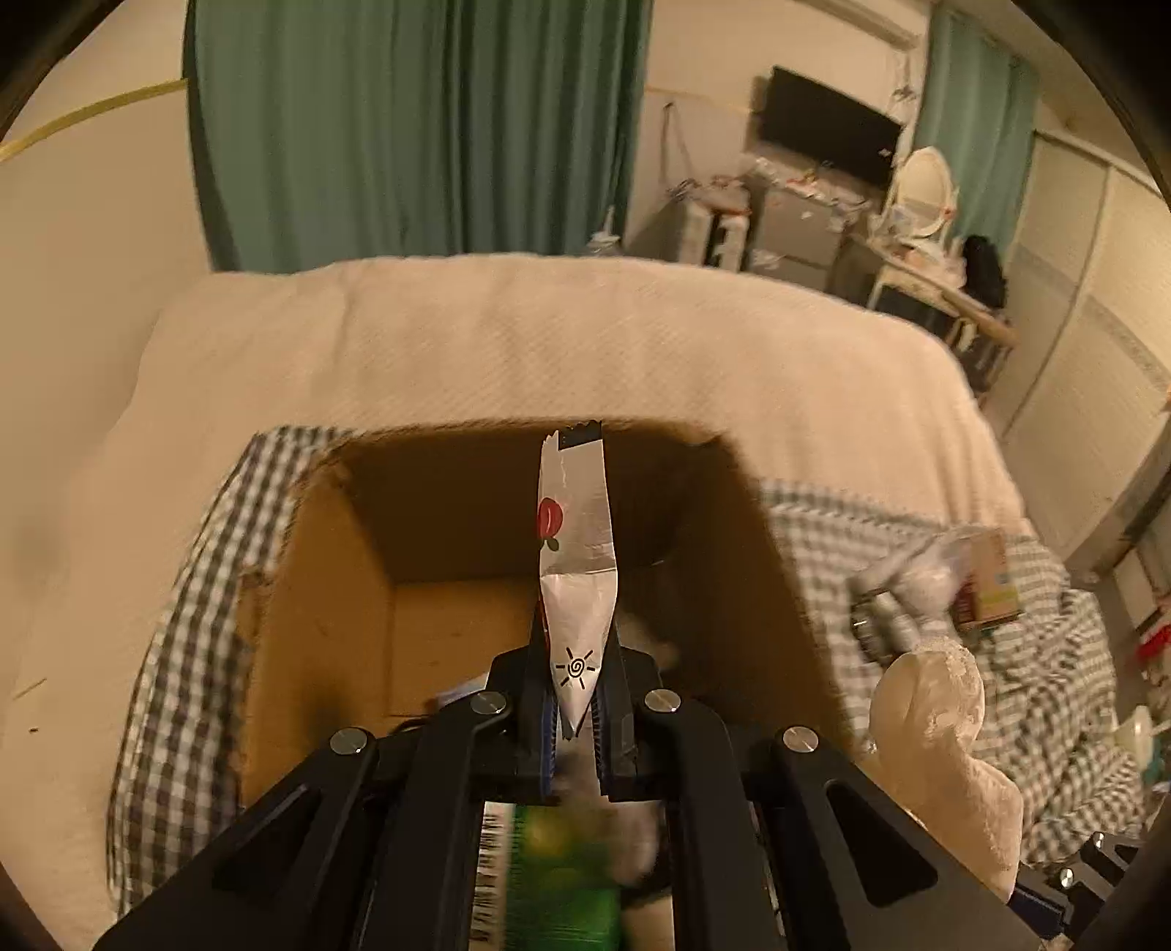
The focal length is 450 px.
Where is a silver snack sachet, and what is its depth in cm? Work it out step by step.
Pixel: (575, 557)
Opposite edges: (566, 428), (588, 703)
Size in pixels = sqrt((588 - 566)**2 + (703 - 428)**2) = 276 px
Actual size ~ 5.6 cm
Depth = focal length * actual size / size in pixels = 450 * 5.6 / 276 = 9.1 cm
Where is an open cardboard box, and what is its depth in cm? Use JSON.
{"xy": [345, 630], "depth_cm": 21.2}
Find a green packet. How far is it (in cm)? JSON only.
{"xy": [564, 878], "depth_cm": 13.8}
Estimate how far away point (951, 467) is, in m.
0.427
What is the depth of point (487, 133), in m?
1.526
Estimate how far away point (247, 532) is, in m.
0.285
